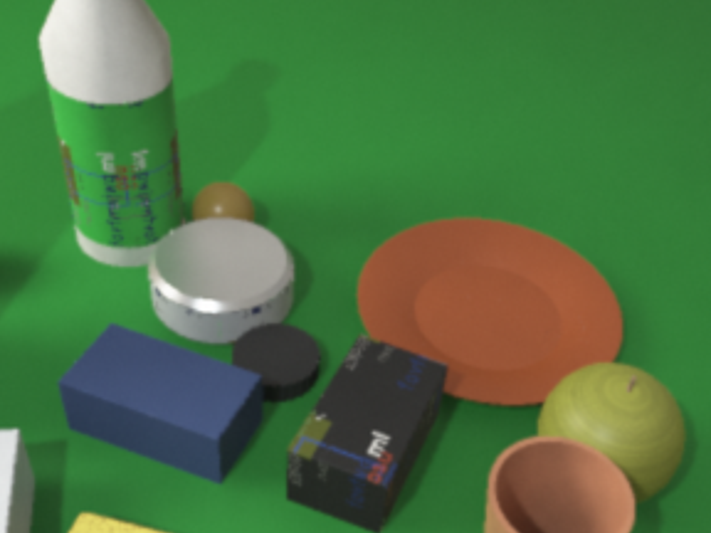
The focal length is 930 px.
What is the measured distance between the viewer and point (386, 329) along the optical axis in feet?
1.878

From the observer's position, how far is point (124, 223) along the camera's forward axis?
1.953 feet

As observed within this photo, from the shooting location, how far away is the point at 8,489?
436mm

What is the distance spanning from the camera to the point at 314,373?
0.543m

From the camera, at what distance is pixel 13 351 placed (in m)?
0.557

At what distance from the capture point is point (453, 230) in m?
0.650

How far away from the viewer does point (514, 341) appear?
584 millimetres

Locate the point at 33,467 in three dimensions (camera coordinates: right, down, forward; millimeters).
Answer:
(-165, 106, 497)

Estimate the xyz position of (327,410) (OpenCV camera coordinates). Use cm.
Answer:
(-1.4, 7.5, 47.9)

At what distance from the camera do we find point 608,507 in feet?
1.382

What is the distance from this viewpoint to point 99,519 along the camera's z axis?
444 mm
